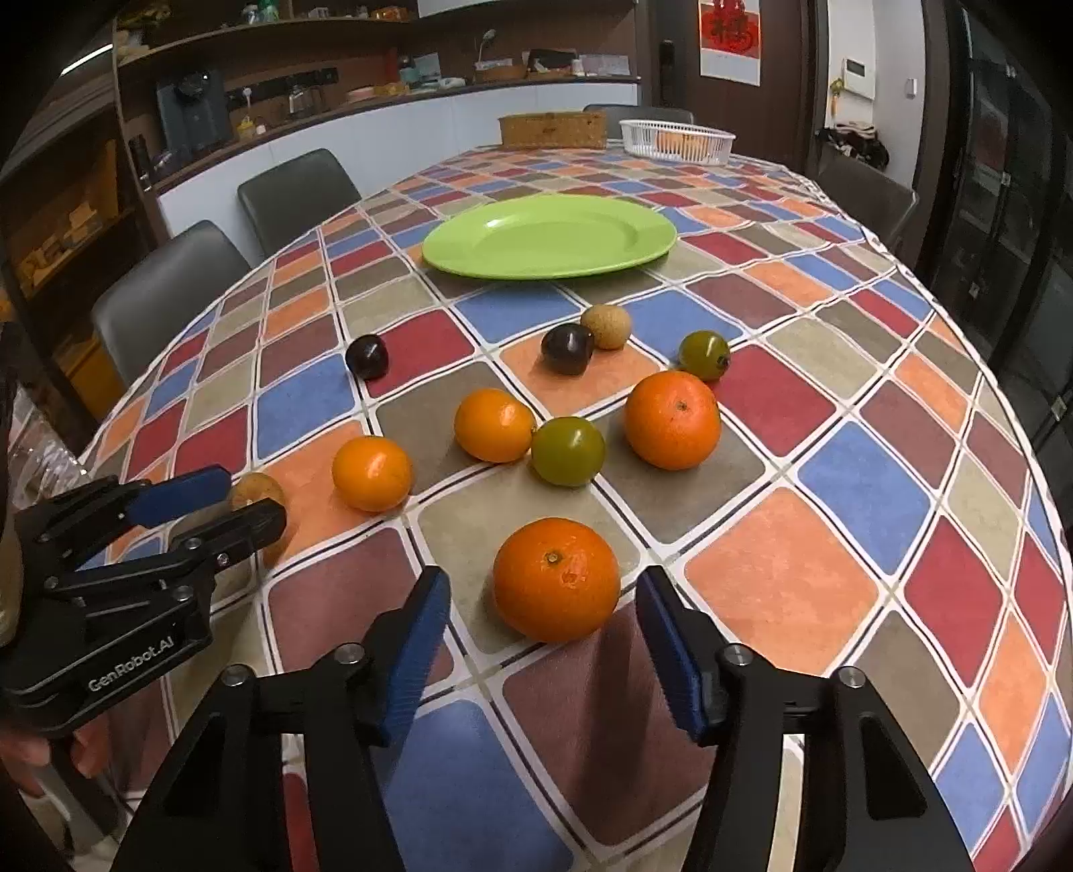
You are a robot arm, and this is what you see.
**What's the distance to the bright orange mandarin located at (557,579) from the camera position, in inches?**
About 4.4 in

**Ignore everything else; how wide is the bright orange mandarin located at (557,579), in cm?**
About 3.8 cm

